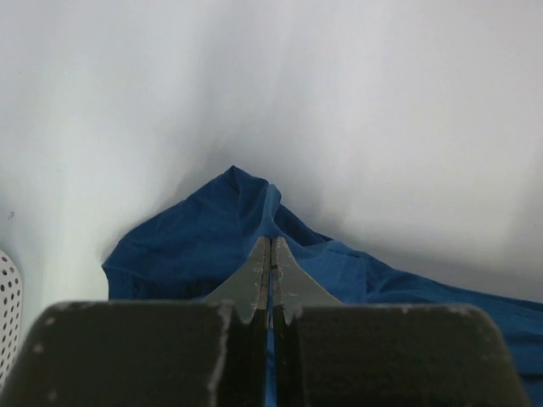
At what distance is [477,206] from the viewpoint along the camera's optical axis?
14.24 inches

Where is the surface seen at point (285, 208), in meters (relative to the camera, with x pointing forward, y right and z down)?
(0.331, 0.011, 0.002)

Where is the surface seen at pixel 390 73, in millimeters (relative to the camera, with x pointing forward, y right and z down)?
(333, 117, -134)

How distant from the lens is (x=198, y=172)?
321 millimetres

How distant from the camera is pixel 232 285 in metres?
0.09

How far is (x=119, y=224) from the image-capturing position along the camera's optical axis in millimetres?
319

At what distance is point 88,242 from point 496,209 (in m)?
0.43

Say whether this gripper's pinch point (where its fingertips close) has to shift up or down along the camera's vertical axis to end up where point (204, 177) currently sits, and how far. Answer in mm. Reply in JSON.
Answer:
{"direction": "up", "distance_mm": 45}

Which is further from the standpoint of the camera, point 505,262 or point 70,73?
point 505,262

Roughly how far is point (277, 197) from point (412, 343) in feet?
0.95

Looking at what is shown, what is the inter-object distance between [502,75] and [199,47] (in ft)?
1.03

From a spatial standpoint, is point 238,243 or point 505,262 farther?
point 505,262

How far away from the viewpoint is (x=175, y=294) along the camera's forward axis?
32.7 centimetres

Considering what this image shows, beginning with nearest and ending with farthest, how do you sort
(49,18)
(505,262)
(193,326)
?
(193,326) < (49,18) < (505,262)

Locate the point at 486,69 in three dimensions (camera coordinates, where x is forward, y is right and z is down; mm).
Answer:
(344, 223, -143)

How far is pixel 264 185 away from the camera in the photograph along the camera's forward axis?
0.32 m

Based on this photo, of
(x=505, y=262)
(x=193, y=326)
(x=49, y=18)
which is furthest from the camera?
(x=505, y=262)

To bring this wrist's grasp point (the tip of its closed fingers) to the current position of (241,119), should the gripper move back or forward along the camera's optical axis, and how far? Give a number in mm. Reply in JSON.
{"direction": "forward", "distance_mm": 170}

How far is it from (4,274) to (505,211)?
0.51 metres

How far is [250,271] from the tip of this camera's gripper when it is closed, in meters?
0.05

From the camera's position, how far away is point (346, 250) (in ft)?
1.10

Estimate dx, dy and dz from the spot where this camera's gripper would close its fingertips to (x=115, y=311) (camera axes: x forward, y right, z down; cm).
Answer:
(-11.5, -1.5, -0.7)

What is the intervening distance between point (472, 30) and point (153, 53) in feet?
1.05

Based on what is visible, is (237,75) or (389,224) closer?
(237,75)

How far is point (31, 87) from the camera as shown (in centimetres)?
29.8

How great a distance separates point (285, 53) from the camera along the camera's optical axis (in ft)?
1.04
